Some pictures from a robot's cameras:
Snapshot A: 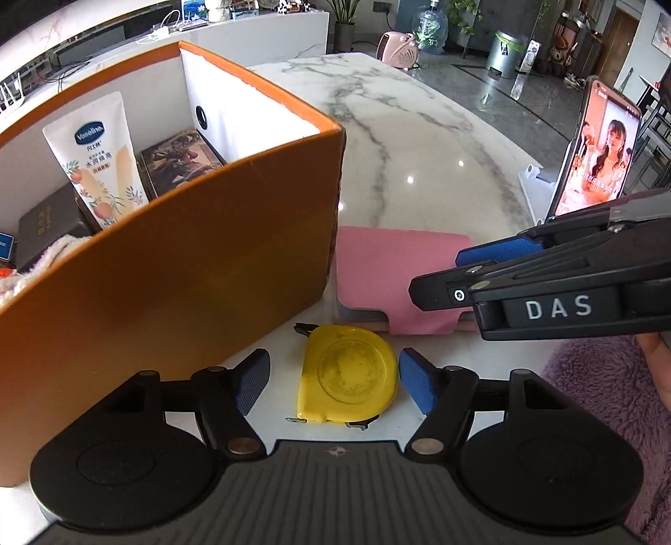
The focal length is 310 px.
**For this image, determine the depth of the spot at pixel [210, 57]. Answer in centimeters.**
Around 15.5 centimetres

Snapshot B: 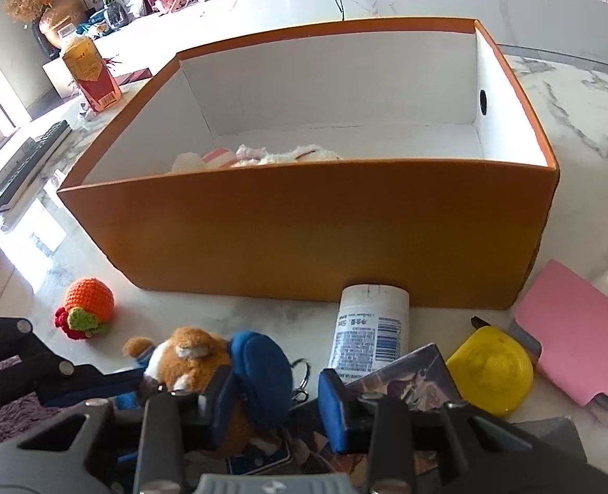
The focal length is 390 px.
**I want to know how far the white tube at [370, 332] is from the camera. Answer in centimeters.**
Around 21.8 centimetres

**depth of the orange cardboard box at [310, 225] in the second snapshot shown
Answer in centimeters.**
Around 20.8 centimetres

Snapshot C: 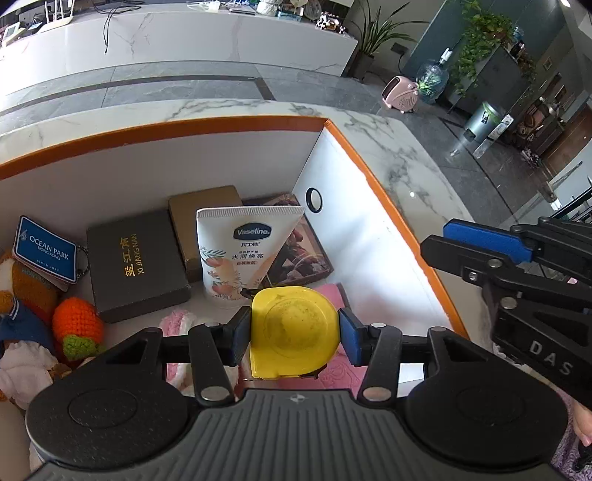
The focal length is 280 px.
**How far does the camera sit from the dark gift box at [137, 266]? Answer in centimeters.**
Around 17.7 centimetres

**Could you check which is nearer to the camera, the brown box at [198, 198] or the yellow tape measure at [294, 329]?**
The yellow tape measure

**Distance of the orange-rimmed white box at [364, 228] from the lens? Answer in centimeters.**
Around 20.4 centimetres

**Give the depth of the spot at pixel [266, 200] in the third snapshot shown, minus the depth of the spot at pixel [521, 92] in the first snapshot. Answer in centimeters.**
-155.3 centimetres

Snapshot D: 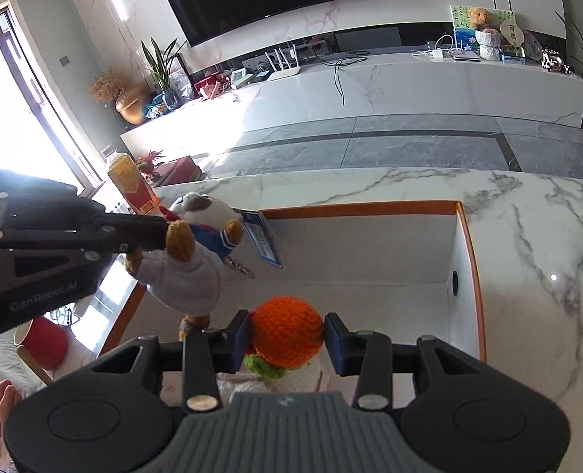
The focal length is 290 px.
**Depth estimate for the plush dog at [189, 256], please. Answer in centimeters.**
Around 15.1 centimetres

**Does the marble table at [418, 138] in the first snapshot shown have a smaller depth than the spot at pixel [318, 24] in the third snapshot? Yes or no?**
Yes

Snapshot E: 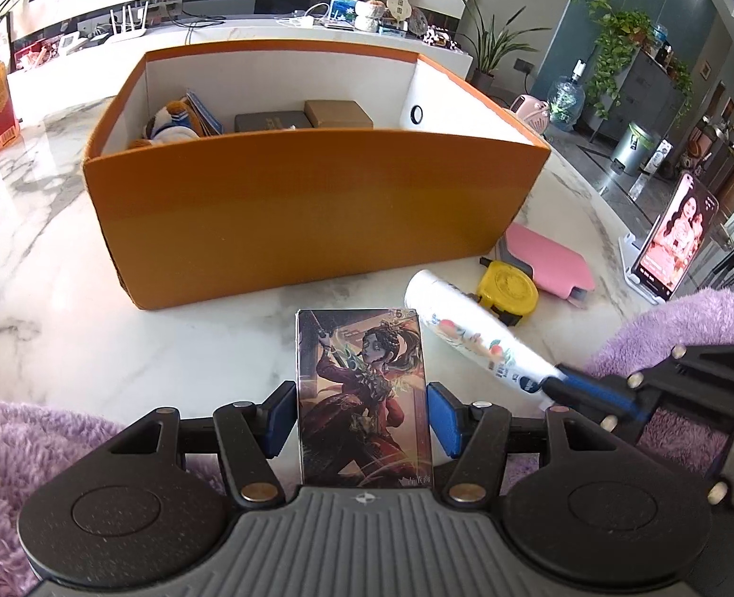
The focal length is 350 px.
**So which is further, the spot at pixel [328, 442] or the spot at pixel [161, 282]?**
The spot at pixel [161, 282]

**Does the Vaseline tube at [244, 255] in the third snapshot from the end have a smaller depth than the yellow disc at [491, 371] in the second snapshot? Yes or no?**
Yes

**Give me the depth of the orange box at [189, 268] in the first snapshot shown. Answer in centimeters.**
Around 9.8 centimetres

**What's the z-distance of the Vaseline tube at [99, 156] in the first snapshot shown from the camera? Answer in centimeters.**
Around 14.5 centimetres

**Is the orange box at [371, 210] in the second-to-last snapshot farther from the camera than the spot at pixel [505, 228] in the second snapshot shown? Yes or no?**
Yes

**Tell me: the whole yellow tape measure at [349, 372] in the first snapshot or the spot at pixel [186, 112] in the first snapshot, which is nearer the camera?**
The whole yellow tape measure at [349, 372] in the first snapshot

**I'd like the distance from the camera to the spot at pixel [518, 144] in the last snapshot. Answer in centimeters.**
Around 20.8 centimetres

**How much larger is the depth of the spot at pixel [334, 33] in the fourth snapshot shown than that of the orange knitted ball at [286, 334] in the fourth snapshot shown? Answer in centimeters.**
Around 132.9 centimetres

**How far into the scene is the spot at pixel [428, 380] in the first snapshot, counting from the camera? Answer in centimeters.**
Around 10.3 centimetres

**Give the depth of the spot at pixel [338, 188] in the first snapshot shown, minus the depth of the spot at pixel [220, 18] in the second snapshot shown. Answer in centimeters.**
-152.1 centimetres

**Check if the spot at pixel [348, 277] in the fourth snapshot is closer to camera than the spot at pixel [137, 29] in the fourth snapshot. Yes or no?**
Yes

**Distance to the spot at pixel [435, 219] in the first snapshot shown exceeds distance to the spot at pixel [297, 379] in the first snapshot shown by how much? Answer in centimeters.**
Around 7.9 centimetres

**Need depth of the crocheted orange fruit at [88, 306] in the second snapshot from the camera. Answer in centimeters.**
Around 27.2 centimetres

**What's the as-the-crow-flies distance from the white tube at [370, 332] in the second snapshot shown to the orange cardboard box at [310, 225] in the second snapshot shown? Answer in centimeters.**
Around 7.0 centimetres

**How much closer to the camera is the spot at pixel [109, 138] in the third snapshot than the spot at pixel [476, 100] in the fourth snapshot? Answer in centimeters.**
105.7 centimetres

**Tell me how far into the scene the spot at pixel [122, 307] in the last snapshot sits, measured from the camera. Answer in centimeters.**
Around 20.0 centimetres

